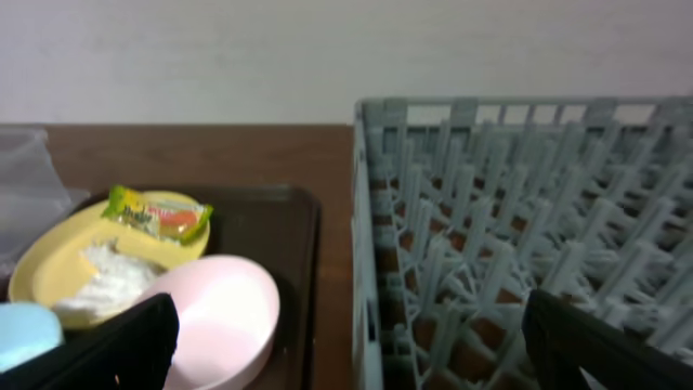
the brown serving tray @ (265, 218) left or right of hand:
left
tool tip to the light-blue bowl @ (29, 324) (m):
0.309
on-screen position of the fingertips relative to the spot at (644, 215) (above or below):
below
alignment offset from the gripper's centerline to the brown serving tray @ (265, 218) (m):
left 0.096, down 0.133
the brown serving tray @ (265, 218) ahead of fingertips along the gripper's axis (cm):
30.4
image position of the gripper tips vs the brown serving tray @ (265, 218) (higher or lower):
lower
